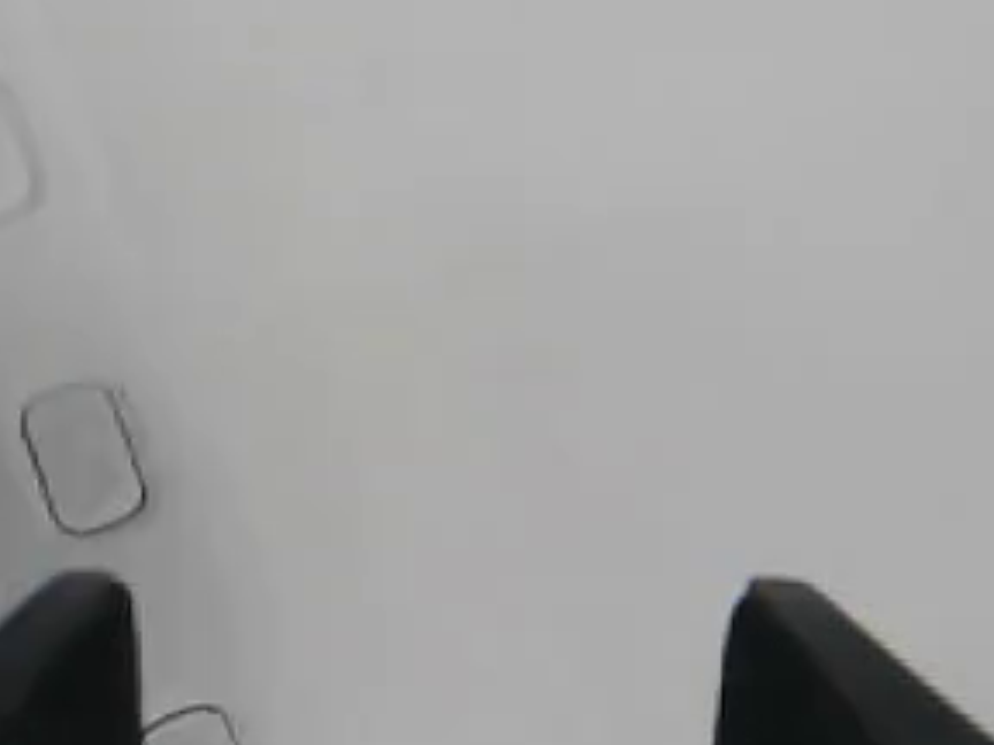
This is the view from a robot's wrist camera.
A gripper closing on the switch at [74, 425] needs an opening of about 1.1cm.
